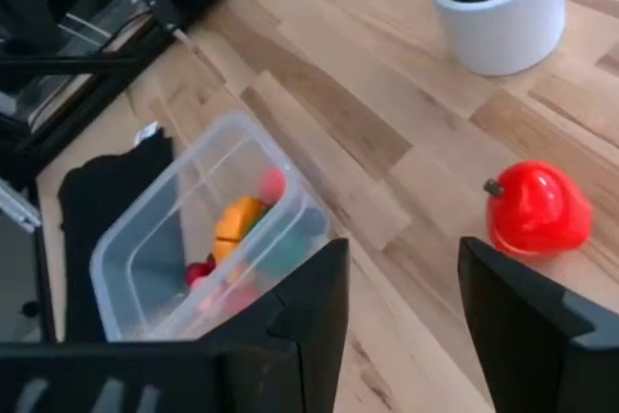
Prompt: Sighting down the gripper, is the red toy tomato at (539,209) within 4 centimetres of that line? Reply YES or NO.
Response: NO

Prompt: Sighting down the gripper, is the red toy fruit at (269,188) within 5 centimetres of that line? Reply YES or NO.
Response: NO

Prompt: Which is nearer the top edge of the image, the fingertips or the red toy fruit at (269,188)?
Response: The red toy fruit at (269,188) is nearer the top of the image than the fingertips.

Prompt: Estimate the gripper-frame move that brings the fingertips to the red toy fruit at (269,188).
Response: Move the gripper 9.6 centimetres left, 7.2 centimetres down and 23.5 centimetres forward.

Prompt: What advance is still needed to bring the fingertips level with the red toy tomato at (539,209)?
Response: Still 11.7 centimetres.

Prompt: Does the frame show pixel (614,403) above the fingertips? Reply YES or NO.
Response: NO.

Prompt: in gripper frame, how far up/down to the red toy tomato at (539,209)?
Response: It's 3.9 centimetres down.

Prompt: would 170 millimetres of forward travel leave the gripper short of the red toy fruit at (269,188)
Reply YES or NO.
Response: YES

